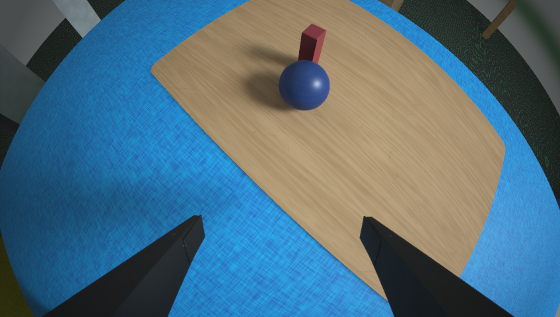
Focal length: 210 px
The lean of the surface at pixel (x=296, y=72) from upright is 67°.
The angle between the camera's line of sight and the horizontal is 74°.
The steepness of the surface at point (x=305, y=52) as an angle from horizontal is 90°.
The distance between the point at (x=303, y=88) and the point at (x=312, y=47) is 57 mm.
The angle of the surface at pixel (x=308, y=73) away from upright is 80°.
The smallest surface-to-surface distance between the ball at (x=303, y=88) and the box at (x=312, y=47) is 8 mm.
